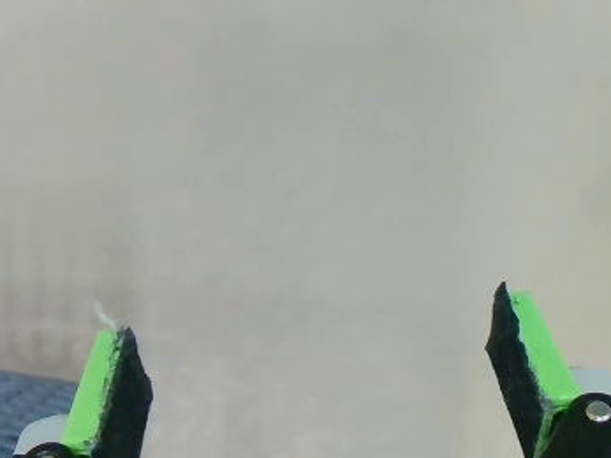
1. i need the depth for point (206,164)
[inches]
Approximately 11.3 inches.
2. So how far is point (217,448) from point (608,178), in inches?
Approximately 8.9 inches.
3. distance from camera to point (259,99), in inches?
Approximately 11.2 inches.
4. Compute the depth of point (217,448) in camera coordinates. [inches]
Approximately 11.6 inches.
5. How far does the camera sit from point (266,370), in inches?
Approximately 11.5 inches.
